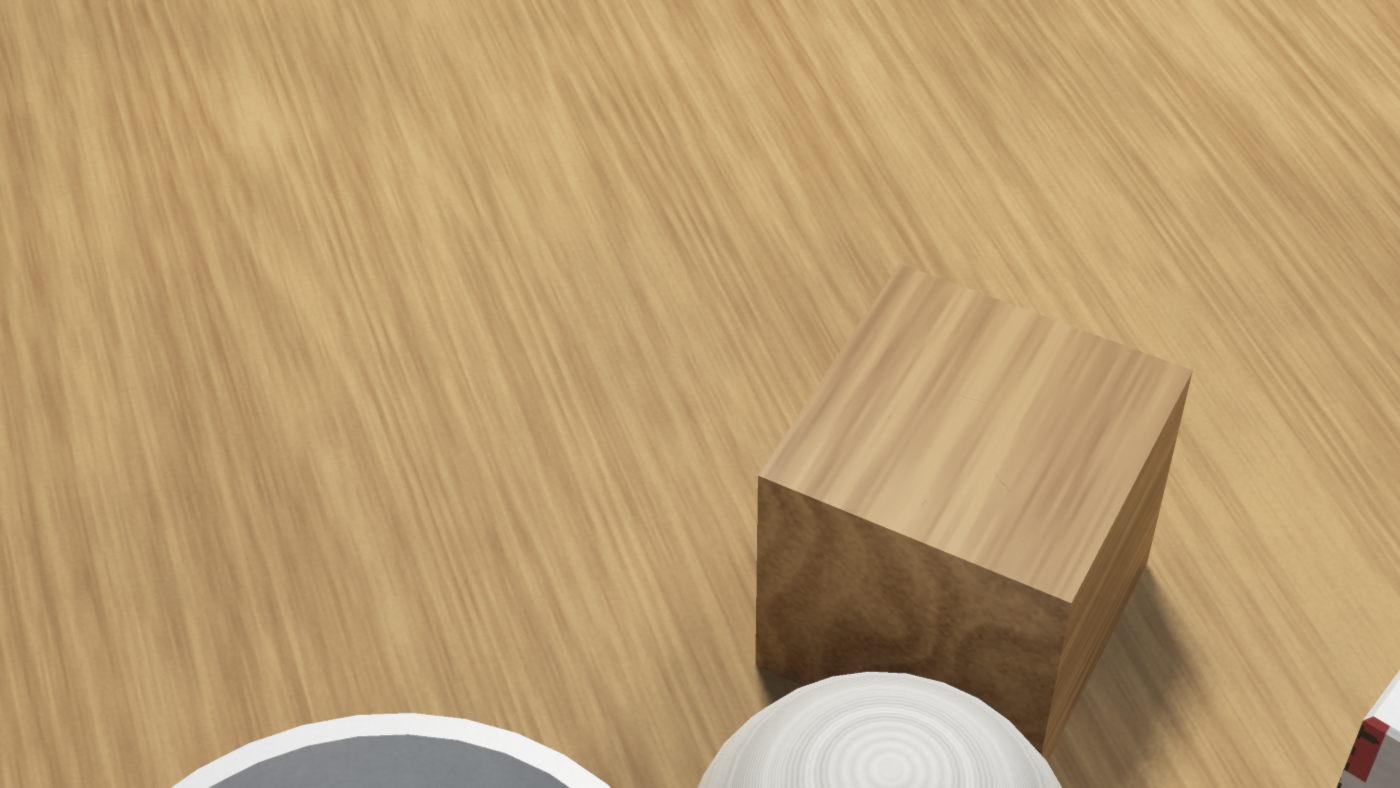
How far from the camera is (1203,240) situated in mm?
430

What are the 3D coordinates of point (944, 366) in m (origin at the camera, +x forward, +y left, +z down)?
(0.342, -0.038, -0.004)

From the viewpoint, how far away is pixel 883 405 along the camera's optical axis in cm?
33.7

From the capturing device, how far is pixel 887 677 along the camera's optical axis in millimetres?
305

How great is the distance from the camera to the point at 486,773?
0.27 meters

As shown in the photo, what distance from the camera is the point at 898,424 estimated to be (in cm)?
33.4

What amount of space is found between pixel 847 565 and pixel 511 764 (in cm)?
8.3

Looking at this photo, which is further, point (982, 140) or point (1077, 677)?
point (982, 140)

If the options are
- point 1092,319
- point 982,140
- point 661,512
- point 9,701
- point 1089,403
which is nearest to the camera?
point 1089,403

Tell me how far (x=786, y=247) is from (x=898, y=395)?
0.319 ft

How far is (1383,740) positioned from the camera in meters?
0.27

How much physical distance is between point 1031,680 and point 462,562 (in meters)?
0.10

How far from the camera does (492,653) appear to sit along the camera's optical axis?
36.8 centimetres

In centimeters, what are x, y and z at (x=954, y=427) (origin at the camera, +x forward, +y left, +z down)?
(33.4, -3.9, 0.5)

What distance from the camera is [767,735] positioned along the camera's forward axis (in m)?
0.30

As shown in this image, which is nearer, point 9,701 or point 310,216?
point 9,701

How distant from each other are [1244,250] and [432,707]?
182 mm
